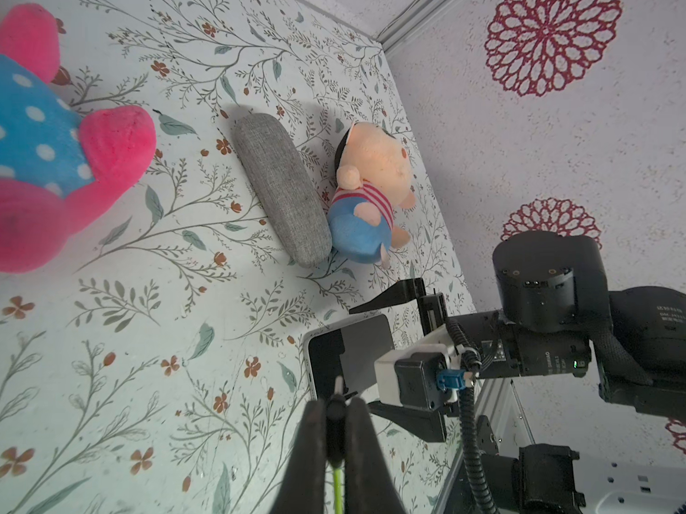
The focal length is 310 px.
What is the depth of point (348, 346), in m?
0.344
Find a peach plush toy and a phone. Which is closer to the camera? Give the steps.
Peach plush toy: pixel (374, 171), depth ≈ 37.8 cm
Phone: pixel (343, 347), depth ≈ 33.9 cm
Compare the depths: 33.9 < 37.8
Closer: phone
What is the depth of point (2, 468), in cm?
15.2
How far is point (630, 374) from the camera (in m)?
0.212
